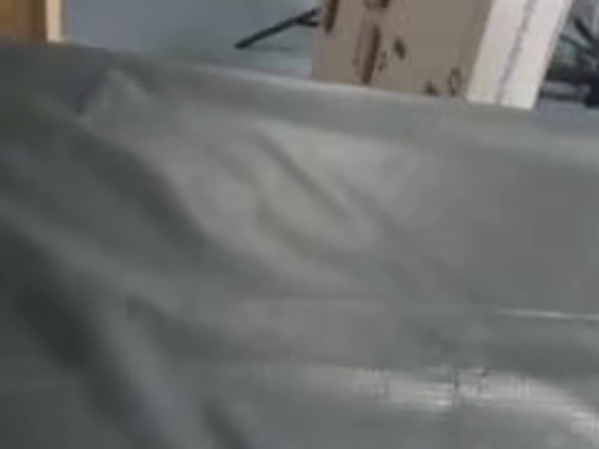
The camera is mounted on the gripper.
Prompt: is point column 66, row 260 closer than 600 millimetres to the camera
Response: Yes.

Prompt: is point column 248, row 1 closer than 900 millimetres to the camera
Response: No.

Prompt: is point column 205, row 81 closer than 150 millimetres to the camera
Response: No.

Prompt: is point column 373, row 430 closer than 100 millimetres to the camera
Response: No.

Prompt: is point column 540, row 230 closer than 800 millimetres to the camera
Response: Yes.

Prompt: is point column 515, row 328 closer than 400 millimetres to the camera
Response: Yes.

